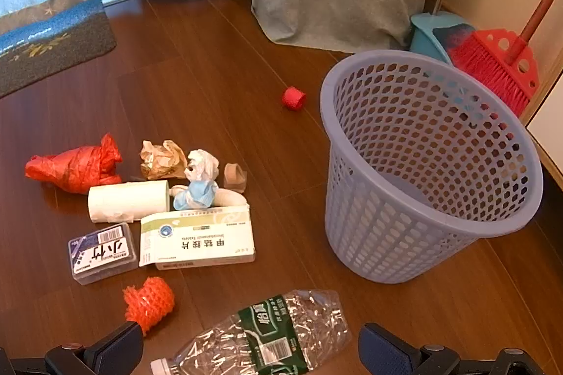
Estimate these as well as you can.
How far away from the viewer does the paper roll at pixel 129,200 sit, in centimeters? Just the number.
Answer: 48.0
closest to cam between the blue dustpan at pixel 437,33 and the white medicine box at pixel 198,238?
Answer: white medicine box
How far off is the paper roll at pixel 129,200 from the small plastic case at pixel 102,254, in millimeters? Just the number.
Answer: 85
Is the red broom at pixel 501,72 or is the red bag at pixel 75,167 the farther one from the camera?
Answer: red broom
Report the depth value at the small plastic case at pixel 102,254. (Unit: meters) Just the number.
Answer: 0.439
